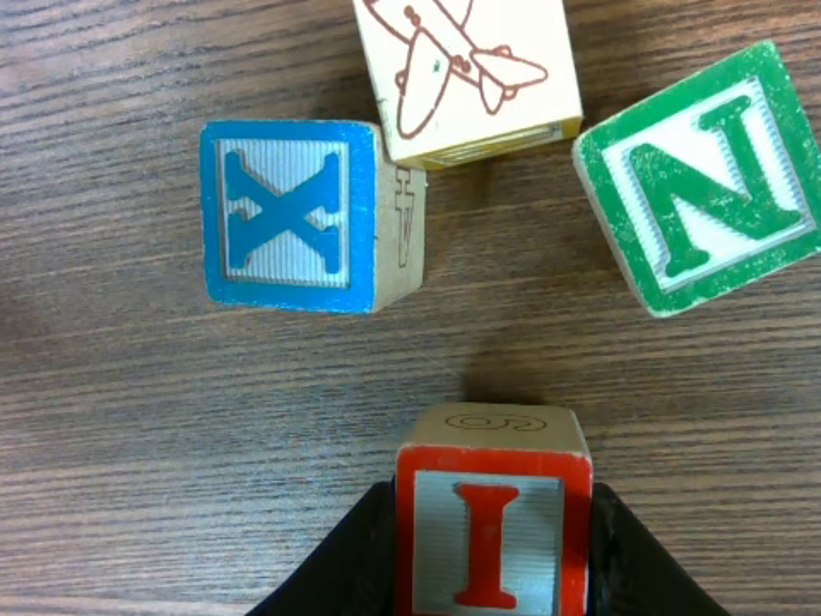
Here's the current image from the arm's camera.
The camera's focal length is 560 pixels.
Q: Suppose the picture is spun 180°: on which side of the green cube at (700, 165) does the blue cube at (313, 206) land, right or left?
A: right
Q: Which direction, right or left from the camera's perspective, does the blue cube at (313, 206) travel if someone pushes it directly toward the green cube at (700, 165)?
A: right
